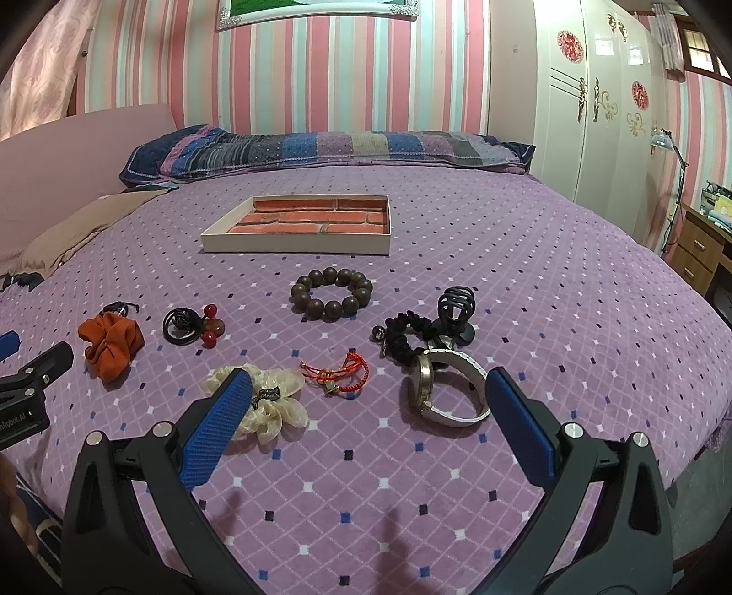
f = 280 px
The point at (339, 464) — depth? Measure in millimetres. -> Around 176 millimetres
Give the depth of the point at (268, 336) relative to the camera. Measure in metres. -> Around 0.276 metres
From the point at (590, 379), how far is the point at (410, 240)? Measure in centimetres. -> Around 36.7 centimetres
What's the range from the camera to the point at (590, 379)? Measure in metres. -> Around 0.215 metres
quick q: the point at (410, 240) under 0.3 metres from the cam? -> No
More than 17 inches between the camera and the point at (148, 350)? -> No
